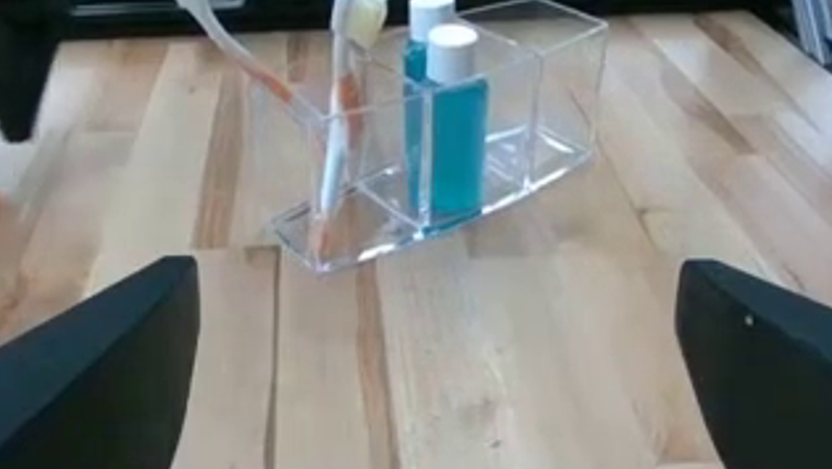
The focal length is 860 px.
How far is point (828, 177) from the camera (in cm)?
44.7
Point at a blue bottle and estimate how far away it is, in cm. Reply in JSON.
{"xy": [451, 43], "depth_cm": 38.4}
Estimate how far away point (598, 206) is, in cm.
42.7
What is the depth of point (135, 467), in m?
0.09
